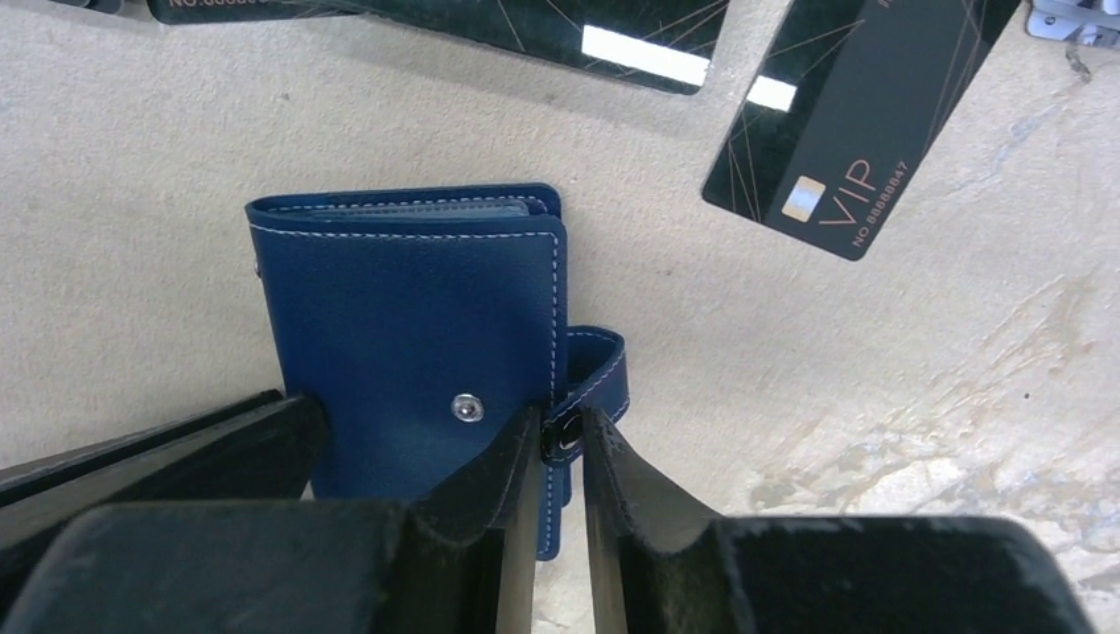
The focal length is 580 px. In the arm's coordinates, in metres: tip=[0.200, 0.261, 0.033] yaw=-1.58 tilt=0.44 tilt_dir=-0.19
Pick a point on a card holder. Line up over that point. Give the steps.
Card holder: pixel (414, 276)
Where the gripper would land: (562, 423)
Offset right in the image ≈ -0.035 m
Offset up in the image ≈ 0.039 m
Image right, in the arm's axes = (cos(yaw), sin(yaw)) = (cos(-1.58), sin(-1.58)) = (-0.009, -1.000)
Image up, in the arm's axes = (-sin(yaw), cos(yaw)) = (1.000, -0.009)
Move = offset right × image right + offset up × image up = -0.035 × (-0.009, -1.000) + 0.039 × (1.000, -0.009) = (0.039, 0.035) m
Goal = tip + move = (0.200, 0.261) + (0.039, 0.035) = (0.239, 0.296) m
Length of the move = √(0.039² + 0.035²) = 0.052 m
Already lined up (within 0.02 m)? 0.052 ≥ 0.02, so no
